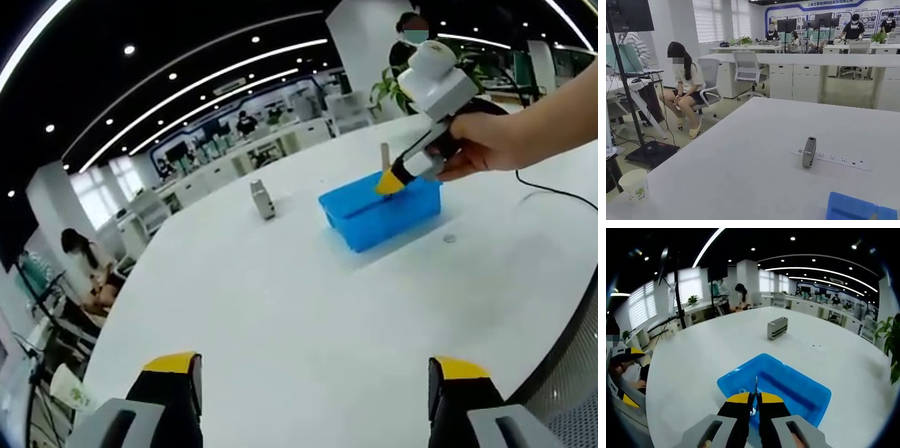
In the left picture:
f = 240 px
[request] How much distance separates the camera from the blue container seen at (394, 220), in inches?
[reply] About 11.9 inches
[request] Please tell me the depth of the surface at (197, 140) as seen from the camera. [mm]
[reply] About 4815 millimetres
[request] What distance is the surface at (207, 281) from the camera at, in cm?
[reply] About 39.7 centimetres
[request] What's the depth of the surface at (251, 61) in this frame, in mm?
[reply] About 3906 millimetres
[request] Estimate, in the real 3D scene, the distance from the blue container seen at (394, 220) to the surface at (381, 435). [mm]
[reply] About 259 millimetres
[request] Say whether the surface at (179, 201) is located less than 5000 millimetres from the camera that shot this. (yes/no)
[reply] Yes
